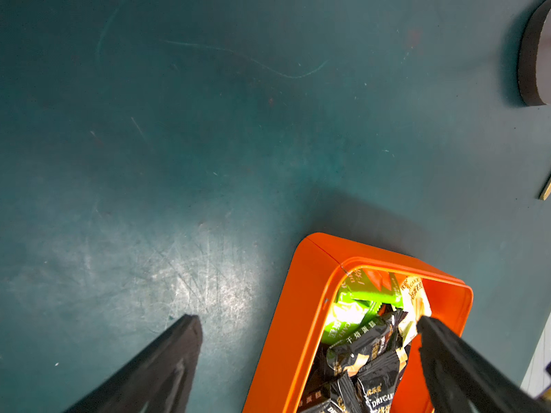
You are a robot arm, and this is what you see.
(1) Does the green packet at pixel <369, 284> appear somewhere other than right of the photo's centre?
Solution: no
(2) To nudge the green packet at pixel <369, 284> with the gripper, which way should the gripper head, right or left, from the camera's view?
Solution: right
